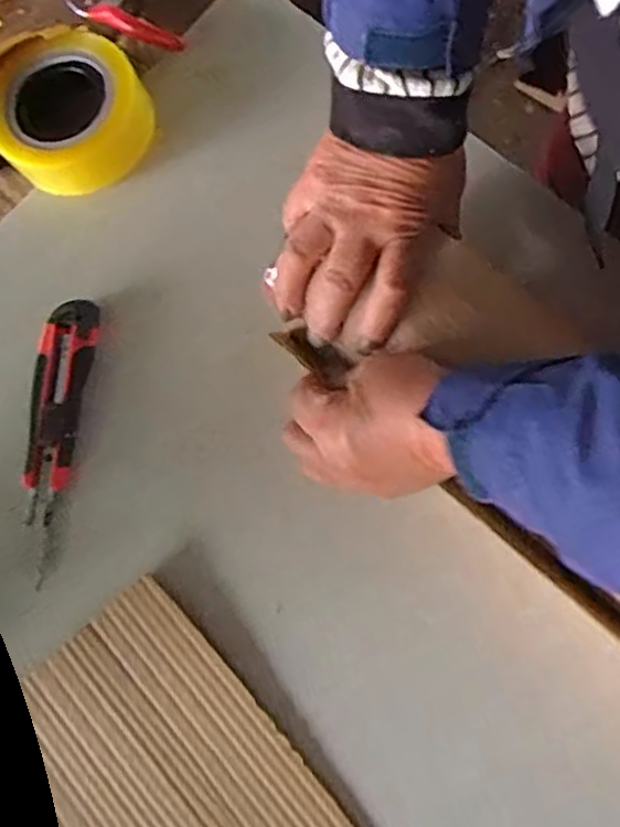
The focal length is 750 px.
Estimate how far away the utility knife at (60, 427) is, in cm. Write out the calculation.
Edges: (92, 301), (36, 589)
Physical size across the line of sight ~ 21.1 cm
Size in pixels = sqrt((92 - 36)**2 + (589 - 301)**2) = 293 px
Distance from the camera = focal length * physical size / size in pixels = 750 * 21.1 / 293 = 54.0 cm
